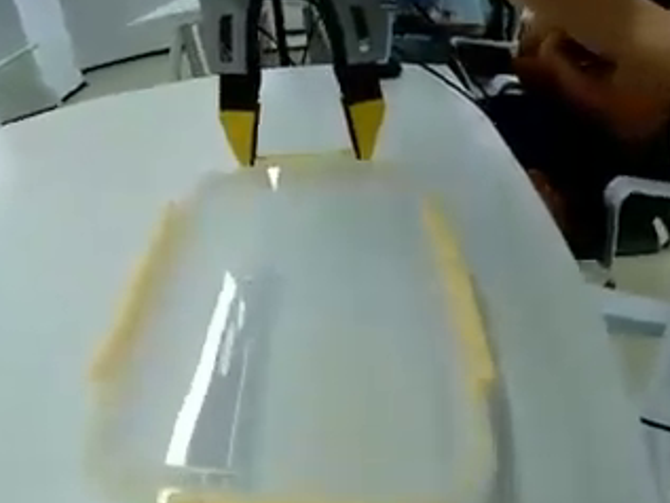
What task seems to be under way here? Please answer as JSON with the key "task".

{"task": "using a gripper to reach for or handle a clear plastic container"}

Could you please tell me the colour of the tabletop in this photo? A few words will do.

White

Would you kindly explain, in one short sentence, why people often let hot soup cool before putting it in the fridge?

Hot soup can warm up the fridge and the other food stored inside it.

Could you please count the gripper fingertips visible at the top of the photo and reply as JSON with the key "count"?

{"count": 2}

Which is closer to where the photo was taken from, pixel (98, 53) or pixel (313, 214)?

pixel (313, 214)

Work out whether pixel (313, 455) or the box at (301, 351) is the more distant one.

the box at (301, 351)

